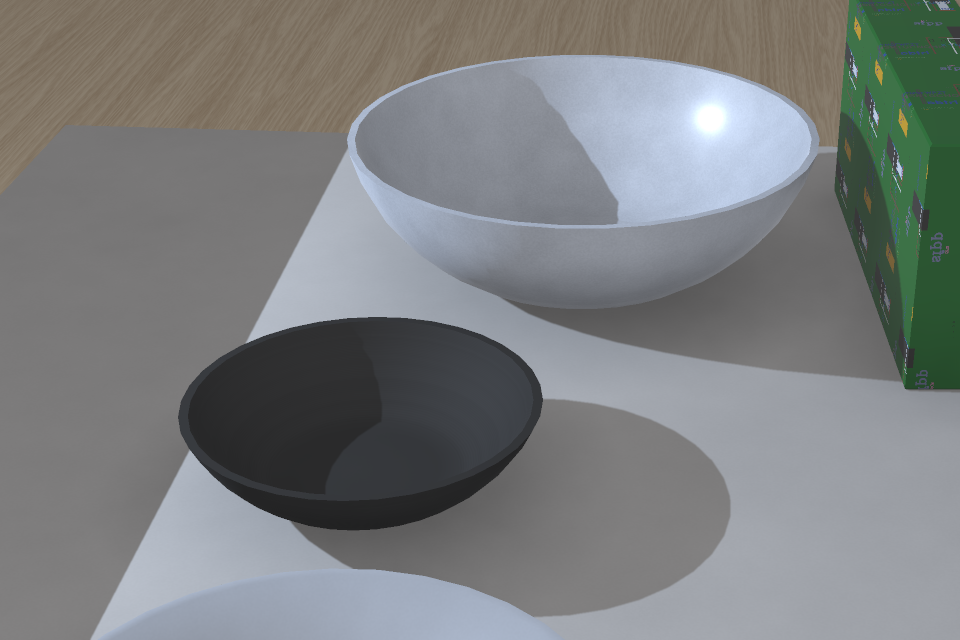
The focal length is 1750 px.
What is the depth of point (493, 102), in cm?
74.6
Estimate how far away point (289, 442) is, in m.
0.573
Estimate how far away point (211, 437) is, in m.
0.549
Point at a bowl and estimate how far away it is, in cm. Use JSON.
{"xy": [583, 173], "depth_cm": 74.6}
